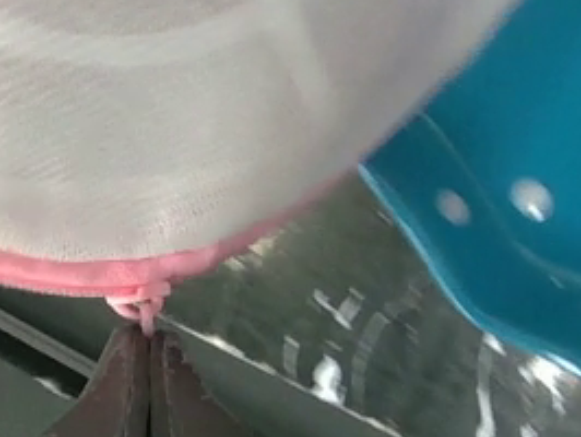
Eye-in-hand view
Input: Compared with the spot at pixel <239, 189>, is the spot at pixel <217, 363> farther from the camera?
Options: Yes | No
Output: Yes
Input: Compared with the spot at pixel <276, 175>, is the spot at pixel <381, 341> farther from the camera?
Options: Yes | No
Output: Yes
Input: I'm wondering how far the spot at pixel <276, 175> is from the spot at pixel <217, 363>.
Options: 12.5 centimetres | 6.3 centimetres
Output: 12.5 centimetres
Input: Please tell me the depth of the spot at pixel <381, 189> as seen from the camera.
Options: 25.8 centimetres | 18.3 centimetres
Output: 18.3 centimetres
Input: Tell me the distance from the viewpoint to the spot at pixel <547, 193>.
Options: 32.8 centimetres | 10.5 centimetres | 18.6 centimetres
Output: 18.6 centimetres
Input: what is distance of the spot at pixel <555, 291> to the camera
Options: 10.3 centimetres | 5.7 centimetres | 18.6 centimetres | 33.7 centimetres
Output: 18.6 centimetres
